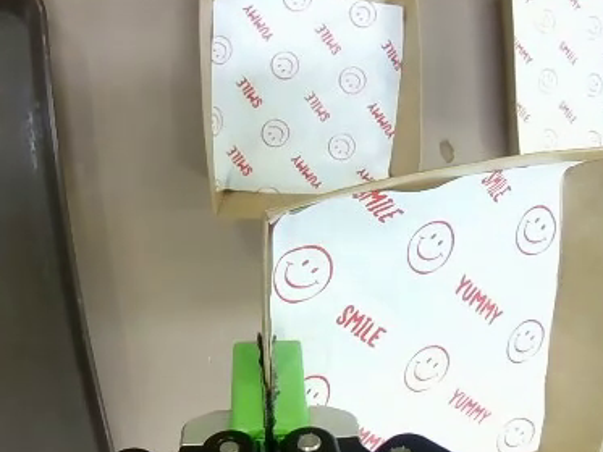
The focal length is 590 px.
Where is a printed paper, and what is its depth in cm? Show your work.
Position in the image: (306, 63)
Endpoints: (212, 87), (396, 94)
Span in pixels = sqrt((396 - 212)^2 + (94 - 87)^2) = 184 px
Actual span ≈ 12.0 cm
Depth = focal length * actual span / span in pixels = 590 * 12.0 / 184 = 38.5 cm
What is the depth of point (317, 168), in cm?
38.1
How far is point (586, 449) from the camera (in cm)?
19.0
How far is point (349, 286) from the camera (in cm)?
16.0
